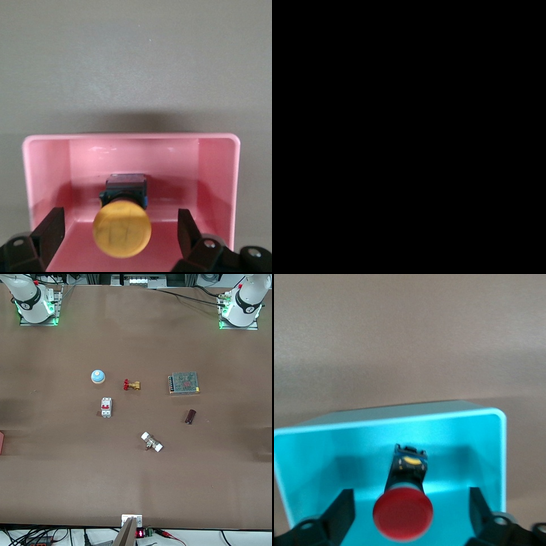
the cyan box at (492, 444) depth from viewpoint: 0.15 m.
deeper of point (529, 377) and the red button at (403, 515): Point (529, 377).
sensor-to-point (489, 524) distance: 0.10 m.
